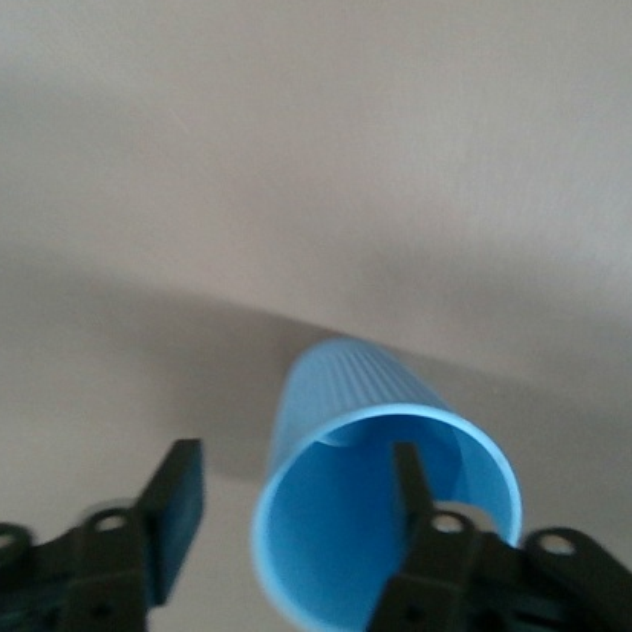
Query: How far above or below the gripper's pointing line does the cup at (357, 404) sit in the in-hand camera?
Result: 0.022 m up
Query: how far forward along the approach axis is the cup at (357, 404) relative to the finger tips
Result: 0.011 m
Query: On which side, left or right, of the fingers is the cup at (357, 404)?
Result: Right
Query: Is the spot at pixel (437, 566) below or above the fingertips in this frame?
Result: Below
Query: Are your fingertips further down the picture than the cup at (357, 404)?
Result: Yes
